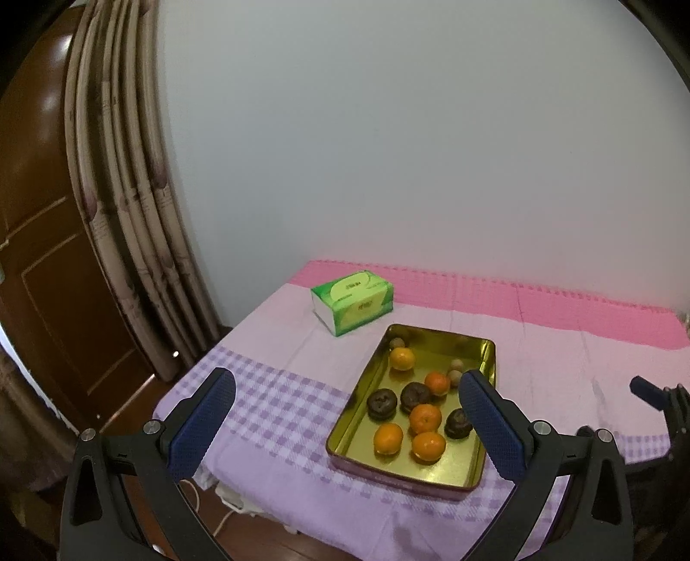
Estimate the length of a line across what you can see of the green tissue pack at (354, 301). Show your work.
Physical size ≈ 10.1 cm
Endpoints: (345, 276), (362, 324)
Apparent size = √((362 − 345)² + (324 − 276)²) = 51 px
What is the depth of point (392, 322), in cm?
50.0
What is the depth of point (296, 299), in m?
0.608
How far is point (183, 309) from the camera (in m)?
1.063
